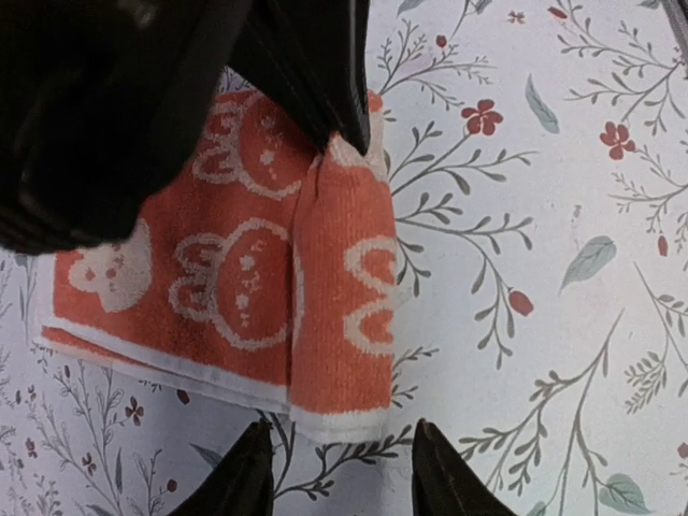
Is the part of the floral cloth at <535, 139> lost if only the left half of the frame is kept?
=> yes
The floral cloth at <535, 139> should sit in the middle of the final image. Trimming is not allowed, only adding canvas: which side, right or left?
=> right
